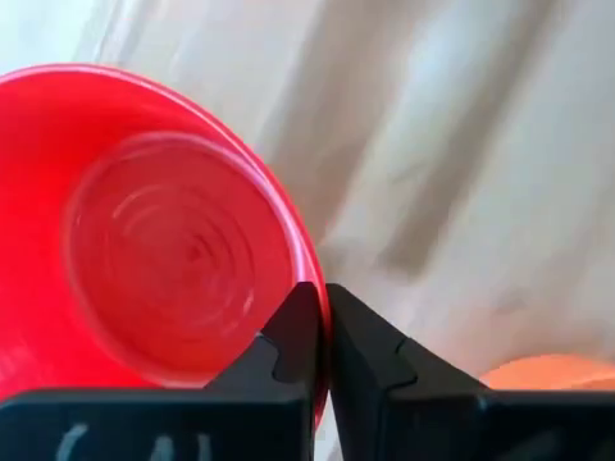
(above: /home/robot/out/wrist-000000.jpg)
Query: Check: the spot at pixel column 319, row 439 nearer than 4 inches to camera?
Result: No.
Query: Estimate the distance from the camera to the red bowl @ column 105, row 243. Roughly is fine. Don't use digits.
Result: Six inches.
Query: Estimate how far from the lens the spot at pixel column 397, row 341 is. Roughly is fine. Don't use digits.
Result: Three inches.
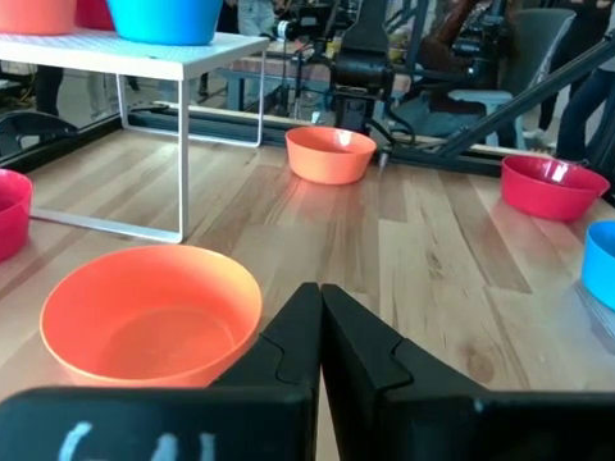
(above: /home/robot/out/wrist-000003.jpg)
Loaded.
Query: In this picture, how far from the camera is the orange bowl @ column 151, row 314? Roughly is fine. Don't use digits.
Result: Eleven inches.
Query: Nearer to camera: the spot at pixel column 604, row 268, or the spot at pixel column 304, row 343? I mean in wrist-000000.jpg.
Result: The spot at pixel column 304, row 343.
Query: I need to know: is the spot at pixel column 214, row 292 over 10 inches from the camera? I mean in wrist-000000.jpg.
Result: No.
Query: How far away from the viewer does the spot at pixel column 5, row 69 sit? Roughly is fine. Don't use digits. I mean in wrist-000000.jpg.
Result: Seven inches.
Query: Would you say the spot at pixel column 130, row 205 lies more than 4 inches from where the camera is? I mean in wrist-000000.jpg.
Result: Yes.
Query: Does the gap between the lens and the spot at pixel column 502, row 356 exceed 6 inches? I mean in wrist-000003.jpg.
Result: Yes.
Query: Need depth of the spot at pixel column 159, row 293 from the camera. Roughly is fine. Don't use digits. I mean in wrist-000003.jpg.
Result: Eleven inches.
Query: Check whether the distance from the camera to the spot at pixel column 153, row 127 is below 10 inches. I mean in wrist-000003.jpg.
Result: No.
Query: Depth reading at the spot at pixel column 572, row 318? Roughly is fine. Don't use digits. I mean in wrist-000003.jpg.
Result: Fourteen inches.
